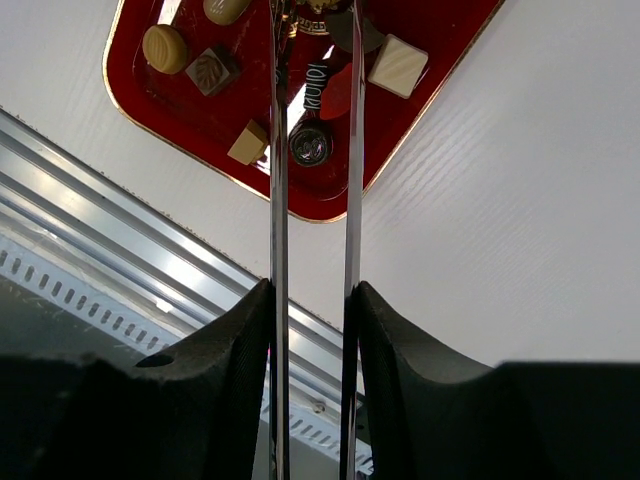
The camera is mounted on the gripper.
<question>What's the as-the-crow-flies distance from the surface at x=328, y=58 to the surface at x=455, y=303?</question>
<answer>Approx. 7.8in</answer>
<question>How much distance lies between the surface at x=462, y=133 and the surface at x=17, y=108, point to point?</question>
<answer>Approx. 11.2in</answer>
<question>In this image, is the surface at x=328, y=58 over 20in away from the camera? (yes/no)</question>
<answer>No</answer>
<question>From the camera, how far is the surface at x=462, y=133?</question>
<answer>Approx. 9.5in</answer>
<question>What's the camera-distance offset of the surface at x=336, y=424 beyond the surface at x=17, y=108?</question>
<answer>Approx. 4.5in</answer>
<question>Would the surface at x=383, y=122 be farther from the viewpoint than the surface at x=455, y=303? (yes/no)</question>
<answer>No</answer>
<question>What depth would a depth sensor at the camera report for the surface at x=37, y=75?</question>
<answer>Approx. 9.5in</answer>
